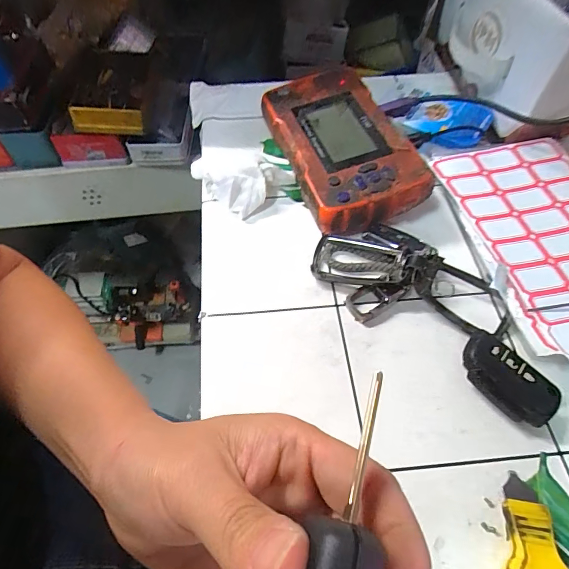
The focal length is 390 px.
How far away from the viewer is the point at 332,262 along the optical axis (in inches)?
12.55

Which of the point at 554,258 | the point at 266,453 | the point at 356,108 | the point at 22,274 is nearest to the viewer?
the point at 266,453

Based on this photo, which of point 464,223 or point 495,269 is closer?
point 495,269

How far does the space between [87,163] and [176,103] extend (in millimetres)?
162

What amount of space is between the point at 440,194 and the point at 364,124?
9.2cm

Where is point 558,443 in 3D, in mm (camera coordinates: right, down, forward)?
(173, 102, 242)

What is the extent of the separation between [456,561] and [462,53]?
0.419m

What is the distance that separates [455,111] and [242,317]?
0.287 m

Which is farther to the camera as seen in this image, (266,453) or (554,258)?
(554,258)

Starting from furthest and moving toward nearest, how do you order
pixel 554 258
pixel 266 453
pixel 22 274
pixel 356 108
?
pixel 356 108 > pixel 554 258 > pixel 22 274 > pixel 266 453

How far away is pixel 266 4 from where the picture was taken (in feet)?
2.128

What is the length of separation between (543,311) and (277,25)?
22.93 inches

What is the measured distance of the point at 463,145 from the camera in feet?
1.225

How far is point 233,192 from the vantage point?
34.3 centimetres

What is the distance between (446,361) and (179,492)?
0.216 m

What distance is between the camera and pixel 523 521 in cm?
20.8

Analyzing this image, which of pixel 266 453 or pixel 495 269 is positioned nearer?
pixel 266 453

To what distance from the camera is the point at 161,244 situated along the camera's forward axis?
3.134ft

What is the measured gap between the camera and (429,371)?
10.52 inches

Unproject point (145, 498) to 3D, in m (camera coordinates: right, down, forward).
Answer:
(-0.044, 0.067, 0.114)

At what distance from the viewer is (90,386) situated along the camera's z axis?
0.185 m

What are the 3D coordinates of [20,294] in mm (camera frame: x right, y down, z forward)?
(-168, 7, 242)

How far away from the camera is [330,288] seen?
305 mm
